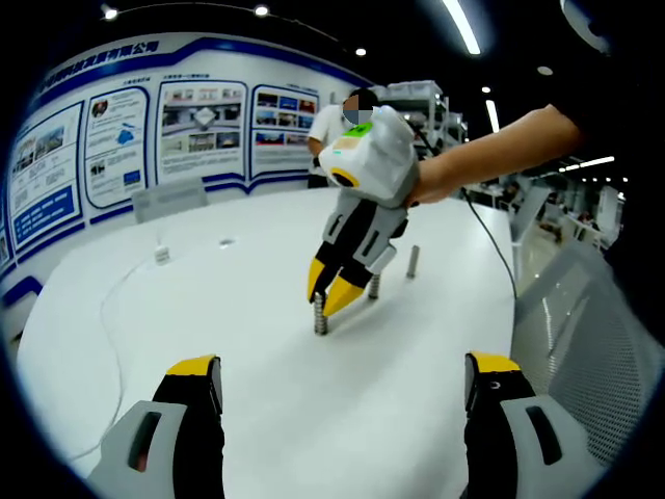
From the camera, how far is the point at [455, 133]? Roughly 2.79 m.
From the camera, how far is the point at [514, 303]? Roughly 0.30 m.
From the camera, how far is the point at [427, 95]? Roughly 1.79 m.
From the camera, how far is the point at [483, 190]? Roughly 4.05 m.
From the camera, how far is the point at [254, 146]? Roughly 2.04 m.
